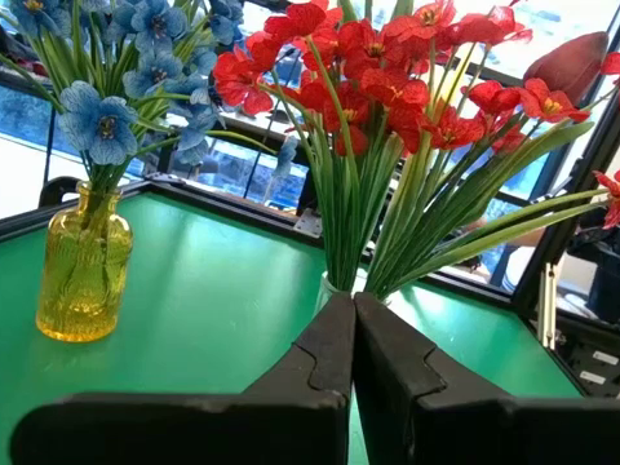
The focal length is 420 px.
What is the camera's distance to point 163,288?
494mm

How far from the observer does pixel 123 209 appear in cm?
68.6

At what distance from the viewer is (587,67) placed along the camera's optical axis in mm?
219

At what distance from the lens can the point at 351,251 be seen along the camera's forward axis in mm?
256

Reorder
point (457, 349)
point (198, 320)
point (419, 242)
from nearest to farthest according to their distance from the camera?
point (419, 242) → point (198, 320) → point (457, 349)

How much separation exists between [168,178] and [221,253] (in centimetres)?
33.5

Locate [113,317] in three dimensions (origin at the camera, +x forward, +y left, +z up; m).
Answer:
(0.382, 0.180, -0.077)

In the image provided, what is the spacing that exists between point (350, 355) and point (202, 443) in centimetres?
4.0

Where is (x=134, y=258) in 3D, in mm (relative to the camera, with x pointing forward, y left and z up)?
(543, 227, -34)

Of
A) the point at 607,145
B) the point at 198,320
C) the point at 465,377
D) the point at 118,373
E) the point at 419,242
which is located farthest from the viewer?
the point at 607,145

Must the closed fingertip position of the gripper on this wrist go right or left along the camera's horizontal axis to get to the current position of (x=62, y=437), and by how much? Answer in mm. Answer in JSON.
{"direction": "left", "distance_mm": 33}

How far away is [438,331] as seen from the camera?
619 millimetres

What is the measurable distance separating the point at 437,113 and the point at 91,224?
27.3 cm

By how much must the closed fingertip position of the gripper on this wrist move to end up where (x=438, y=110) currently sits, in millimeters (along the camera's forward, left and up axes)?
(104, -54, 83)

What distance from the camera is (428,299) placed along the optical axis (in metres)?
0.736

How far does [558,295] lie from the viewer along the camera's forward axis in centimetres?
87.4

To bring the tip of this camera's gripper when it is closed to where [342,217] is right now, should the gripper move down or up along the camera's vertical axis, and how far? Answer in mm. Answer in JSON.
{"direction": "up", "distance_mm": 29}

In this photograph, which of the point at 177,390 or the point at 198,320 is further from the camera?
the point at 198,320

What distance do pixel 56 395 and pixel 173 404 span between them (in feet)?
1.111

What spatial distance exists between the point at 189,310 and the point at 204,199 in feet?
1.326

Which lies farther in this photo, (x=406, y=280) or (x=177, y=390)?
(x=177, y=390)

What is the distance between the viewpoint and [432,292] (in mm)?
772

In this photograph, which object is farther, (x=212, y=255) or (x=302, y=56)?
(x=212, y=255)

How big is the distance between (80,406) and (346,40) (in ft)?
0.683

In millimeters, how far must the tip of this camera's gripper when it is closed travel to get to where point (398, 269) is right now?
146

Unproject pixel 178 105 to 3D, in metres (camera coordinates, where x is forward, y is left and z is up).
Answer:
(0.263, 0.082, 0.080)

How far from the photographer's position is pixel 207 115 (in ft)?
0.829
